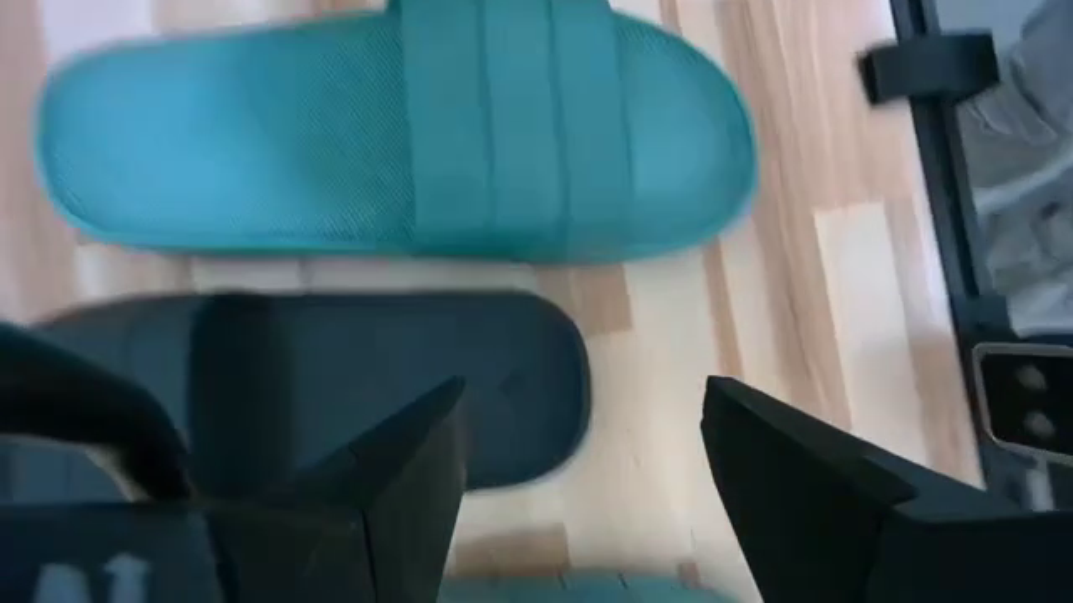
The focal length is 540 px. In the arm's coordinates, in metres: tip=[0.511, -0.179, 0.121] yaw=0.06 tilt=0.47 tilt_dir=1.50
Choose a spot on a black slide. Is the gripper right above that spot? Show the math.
Black slide: at (274, 371)
Going straight down, the gripper lands at: (552, 386)
Gap right in the image ≈ -0.102 m
Gap up in the image ≈ 0.006 m
Image right, in the arm's axes = (cos(yaw), sin(yaw)) = (cos(0.06), sin(0.06)) = (0.998, 0.060)
Image up, in the arm's axes = (-sin(yaw), cos(yaw)) = (-0.060, 0.998)
Move = gap right * image right + gap up * image up = -0.102 * (0.998, 0.060) + 0.006 * (-0.060, 0.998) = (-0.102, 0.000) m
New position = tip + move = (0.511, -0.179) + (-0.102, 0.000) = (0.409, -0.179) m
Length of the move = sqrt((-0.102)^2 + 0.000^2) = 0.102 m
Lined up (within 0.02 m)? 0.102 >= 0.02, so no
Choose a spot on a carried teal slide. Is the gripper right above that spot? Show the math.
Carried teal slide: at (520, 131)
Going straight down, the gripper lands at: (552, 386)
Gap right in the image ≈ -0.013 m
Gap up in the image ≈ 0.080 m
Image right, in the arm's axes = (cos(yaw), sin(yaw)) = (cos(0.06), sin(0.06)) = (0.998, 0.060)
Image up, in the arm's axes = (-sin(yaw), cos(yaw)) = (-0.060, 0.998)
Move = gap right * image right + gap up * image up = -0.013 * (0.998, 0.060) + 0.080 * (-0.060, 0.998) = (-0.018, 0.079) m
New position = tip + move = (0.511, -0.179) + (-0.018, 0.079) = (0.493, -0.100) m
Length of the move = sqrt((-0.018)^2 + 0.079^2) = 0.081 m
Lined up (within 0.02 m)? 0.081 >= 0.02, so no
